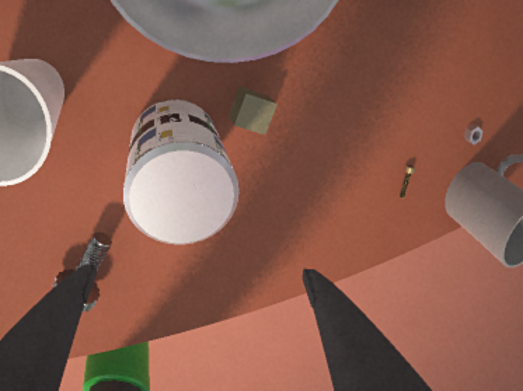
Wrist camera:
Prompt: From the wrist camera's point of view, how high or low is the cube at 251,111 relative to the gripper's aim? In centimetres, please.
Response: Target offset 1.9 centimeters up.

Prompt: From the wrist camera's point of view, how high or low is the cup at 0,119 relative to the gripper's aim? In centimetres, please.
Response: Target offset 2.1 centimeters up.

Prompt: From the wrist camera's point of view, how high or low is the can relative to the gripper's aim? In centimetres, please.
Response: Target offset 0.3 centimeters up.

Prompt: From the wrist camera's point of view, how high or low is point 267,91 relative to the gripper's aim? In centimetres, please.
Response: Target offset 2.9 centimeters up.

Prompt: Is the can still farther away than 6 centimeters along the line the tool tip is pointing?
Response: yes

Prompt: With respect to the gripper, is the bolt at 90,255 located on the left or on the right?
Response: Left, as far as I can tell.

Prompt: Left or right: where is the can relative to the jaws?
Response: Left, that's it.

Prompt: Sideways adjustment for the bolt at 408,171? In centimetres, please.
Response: It's 21.4 centimeters to the right.

